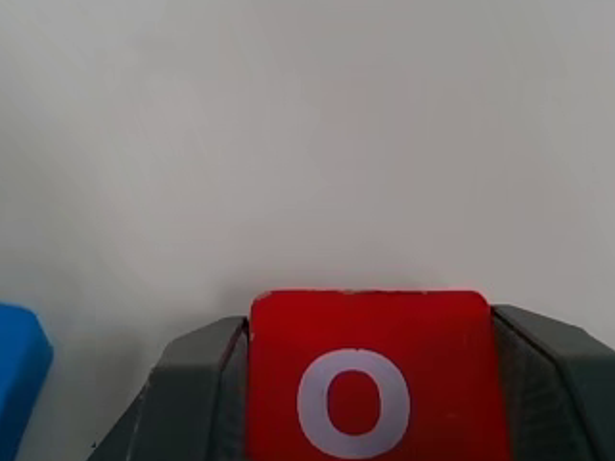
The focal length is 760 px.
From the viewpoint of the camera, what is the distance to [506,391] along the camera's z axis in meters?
0.089

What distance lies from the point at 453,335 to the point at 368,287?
0.025m

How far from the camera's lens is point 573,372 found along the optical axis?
2.94 inches

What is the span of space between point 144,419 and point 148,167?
6.7 cm

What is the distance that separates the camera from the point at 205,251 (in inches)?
4.72

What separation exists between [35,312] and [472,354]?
0.063 meters

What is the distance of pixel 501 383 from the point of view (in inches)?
3.60

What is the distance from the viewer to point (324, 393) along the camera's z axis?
0.091 meters

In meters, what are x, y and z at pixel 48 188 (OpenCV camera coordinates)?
(-0.042, -0.007, 0.126)

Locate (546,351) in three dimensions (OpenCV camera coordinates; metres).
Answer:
(0.026, 0.013, 0.081)

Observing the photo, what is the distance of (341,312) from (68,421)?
1.58 inches

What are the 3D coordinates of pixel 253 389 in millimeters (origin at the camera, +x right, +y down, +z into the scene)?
(-6, 19, 91)

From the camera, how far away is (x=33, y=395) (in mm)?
101

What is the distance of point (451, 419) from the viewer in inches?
3.48

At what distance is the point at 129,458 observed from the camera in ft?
0.215

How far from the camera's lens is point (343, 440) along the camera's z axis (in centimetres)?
8.7
